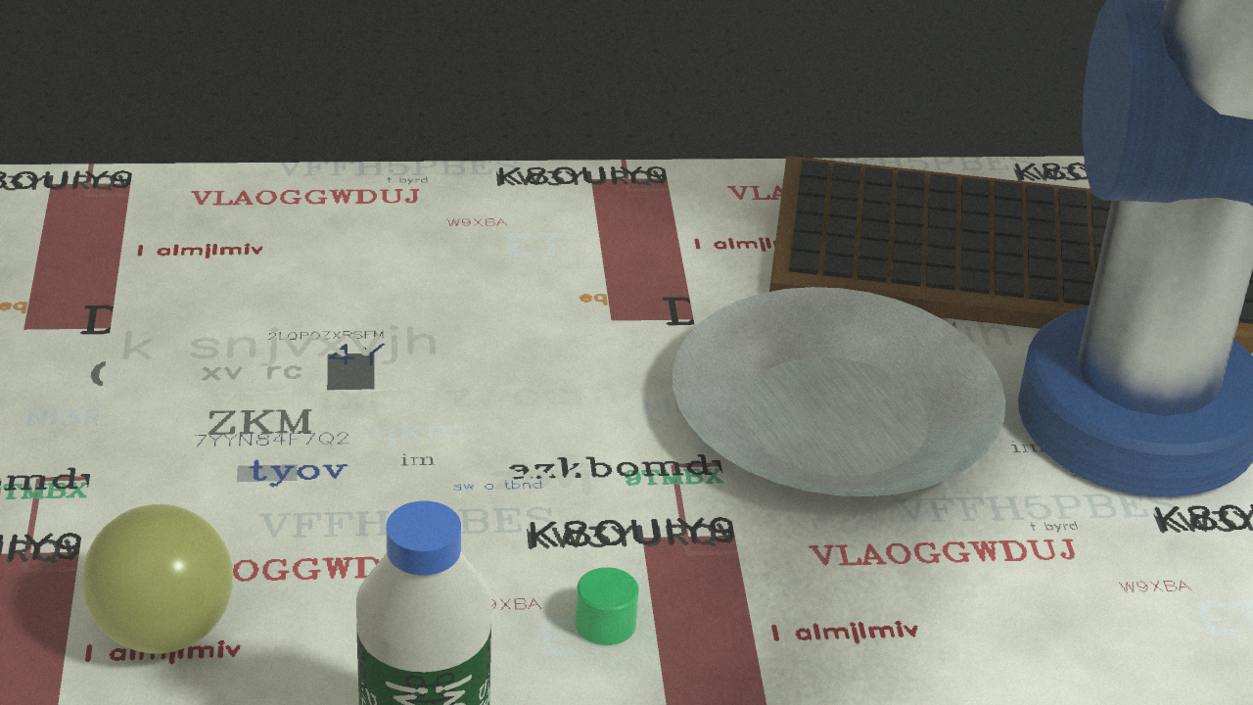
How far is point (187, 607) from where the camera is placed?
1008mm

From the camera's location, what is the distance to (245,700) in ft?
3.357

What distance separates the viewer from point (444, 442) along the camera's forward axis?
1170 mm

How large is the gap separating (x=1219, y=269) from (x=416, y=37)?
89.24 inches

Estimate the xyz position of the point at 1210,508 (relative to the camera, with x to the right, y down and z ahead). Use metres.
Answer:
(0.294, 0.079, 1.159)

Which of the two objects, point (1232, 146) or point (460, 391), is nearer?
point (1232, 146)

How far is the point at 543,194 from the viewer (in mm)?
1352

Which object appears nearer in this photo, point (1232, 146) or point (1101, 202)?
point (1232, 146)

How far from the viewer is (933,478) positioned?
3.719 feet

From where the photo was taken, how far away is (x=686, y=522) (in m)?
1.131

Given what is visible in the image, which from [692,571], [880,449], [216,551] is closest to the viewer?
[216,551]

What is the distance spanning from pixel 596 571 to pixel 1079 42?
2439 mm

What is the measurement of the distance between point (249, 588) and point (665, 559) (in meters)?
0.198

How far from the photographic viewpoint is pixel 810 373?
4.014ft

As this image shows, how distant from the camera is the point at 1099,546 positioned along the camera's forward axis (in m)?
1.132

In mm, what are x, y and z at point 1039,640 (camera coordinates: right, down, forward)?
(193, 135, 1078)

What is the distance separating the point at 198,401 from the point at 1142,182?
19.15 inches
